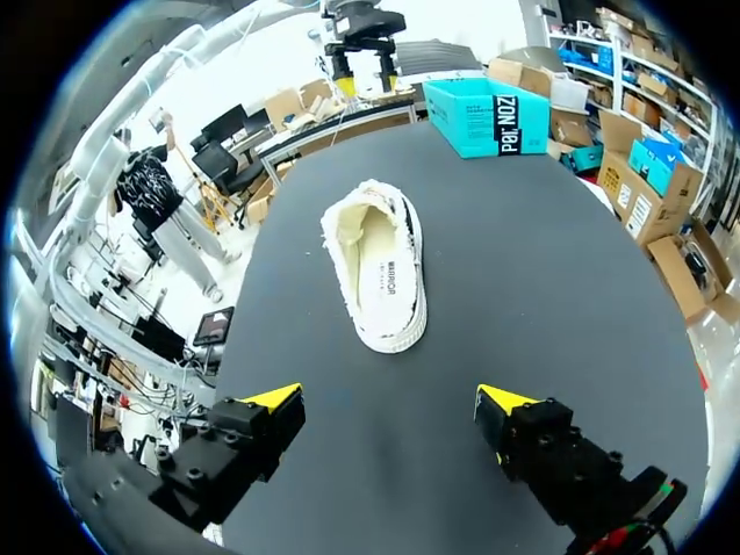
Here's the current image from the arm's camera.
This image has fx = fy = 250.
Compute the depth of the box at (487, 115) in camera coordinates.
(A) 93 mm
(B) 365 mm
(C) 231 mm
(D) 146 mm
(B) 365 mm
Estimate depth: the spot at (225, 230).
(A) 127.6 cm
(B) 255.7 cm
(B) 255.7 cm
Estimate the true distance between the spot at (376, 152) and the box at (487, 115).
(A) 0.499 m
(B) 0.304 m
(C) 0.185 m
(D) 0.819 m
(B) 0.304 m
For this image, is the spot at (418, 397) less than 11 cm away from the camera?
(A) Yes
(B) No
(B) No
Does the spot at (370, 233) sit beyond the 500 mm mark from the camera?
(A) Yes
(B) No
(B) No
